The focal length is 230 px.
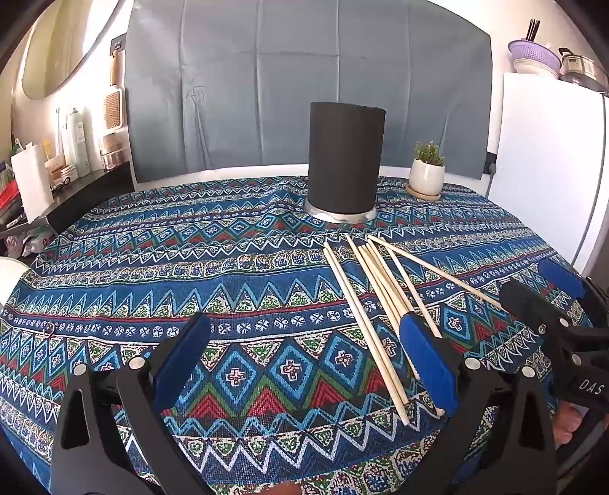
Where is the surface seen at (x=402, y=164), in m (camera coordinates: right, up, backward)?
(0.297, 0.251, -0.628)

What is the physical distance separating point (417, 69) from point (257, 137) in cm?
50.1

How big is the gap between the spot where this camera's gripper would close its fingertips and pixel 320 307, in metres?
0.064

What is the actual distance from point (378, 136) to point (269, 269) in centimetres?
22.2

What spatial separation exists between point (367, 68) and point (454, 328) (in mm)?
617

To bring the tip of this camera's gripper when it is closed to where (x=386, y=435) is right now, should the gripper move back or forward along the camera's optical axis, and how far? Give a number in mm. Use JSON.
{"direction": "back", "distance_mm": 33}

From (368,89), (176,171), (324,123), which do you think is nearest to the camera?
(324,123)

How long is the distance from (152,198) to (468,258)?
1.867 ft

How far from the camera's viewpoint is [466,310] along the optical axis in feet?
0.583

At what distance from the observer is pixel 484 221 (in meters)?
0.367

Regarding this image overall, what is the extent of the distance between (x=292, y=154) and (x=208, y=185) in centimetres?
24.0

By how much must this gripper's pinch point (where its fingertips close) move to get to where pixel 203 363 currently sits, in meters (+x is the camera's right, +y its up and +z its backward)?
(-0.069, -0.045, -0.008)

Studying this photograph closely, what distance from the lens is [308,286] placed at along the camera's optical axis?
21.3 cm

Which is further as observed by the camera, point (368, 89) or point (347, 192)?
point (368, 89)

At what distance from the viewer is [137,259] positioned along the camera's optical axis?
23.7cm

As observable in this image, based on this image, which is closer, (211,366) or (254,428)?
(254,428)

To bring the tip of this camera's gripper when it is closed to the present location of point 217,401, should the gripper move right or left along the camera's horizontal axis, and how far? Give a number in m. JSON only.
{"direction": "left", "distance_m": 0.053}

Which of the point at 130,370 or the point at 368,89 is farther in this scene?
the point at 368,89

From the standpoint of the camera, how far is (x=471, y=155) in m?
0.624

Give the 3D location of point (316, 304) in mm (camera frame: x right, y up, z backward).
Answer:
(11, -48, -194)

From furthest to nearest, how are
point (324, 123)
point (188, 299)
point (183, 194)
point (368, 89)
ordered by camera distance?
point (368, 89), point (183, 194), point (324, 123), point (188, 299)

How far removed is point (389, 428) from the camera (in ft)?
0.332

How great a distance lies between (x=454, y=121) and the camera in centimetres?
55.6

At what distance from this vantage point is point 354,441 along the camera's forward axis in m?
0.096

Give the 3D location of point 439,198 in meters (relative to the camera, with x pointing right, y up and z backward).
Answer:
(0.299, 0.108, -0.447)

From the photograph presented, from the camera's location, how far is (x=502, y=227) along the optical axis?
34.8cm

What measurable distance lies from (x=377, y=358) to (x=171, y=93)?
68.1 cm
